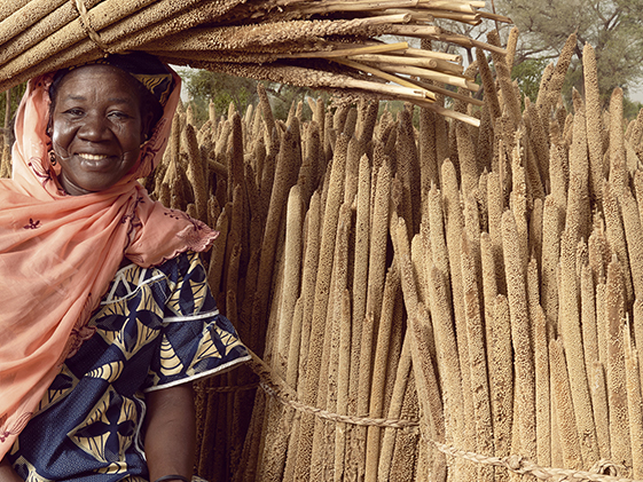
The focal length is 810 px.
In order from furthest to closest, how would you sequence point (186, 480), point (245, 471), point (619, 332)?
1. point (245, 471)
2. point (186, 480)
3. point (619, 332)

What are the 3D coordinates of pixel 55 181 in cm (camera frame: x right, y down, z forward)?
(-58, -13, 173)

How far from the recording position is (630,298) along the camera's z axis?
4.87ft

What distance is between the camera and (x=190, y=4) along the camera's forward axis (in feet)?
4.99

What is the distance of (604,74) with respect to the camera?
19262 millimetres

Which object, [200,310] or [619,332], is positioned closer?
[619,332]

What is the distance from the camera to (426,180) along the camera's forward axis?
1.80 m

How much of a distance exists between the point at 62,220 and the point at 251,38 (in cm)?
55

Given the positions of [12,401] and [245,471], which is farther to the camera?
[245,471]

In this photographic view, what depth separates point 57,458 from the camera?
5.37 feet

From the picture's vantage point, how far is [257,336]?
2.11 metres

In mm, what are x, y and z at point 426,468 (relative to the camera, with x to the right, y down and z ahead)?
(222, 485, 1745)

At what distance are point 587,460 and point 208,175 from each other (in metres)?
1.26

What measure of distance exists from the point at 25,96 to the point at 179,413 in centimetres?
78

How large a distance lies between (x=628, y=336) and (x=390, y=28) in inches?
27.2

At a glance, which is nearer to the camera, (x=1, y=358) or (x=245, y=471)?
(x=1, y=358)

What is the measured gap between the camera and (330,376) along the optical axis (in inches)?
73.3

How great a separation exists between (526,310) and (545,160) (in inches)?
17.0

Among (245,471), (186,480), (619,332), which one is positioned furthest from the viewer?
(245,471)

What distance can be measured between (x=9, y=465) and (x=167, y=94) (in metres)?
0.87

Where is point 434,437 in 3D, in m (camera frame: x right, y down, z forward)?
(0.23, 0.41, 1.69)

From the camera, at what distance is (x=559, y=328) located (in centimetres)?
151

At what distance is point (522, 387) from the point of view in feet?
5.02
